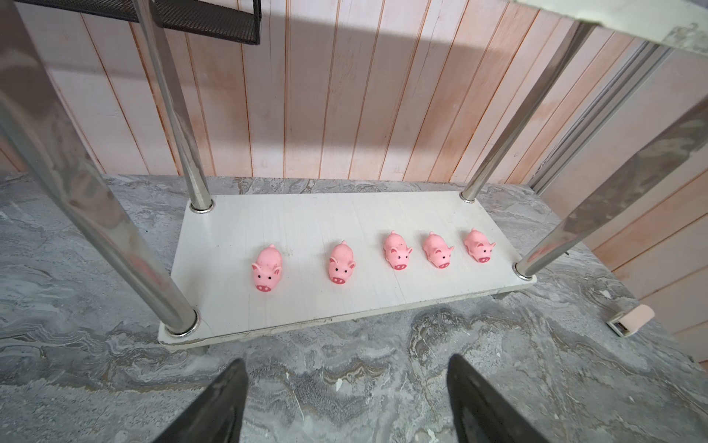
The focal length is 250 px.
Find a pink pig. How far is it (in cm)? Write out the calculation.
Location: (266, 266)
Opposite edges: (265, 248), (270, 290)
Apparent size = sqrt((270 - 265)^2 + (290 - 248)^2) = 42 px
Physical size ≈ 4.5 cm
Distance = focal length * physical size / apparent size = 250 * 4.5 / 42 = 26.8 cm
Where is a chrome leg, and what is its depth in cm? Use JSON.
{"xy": [92, 203], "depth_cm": 12.9}
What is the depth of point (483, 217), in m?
0.44
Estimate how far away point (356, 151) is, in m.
0.53
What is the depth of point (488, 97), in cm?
51.3
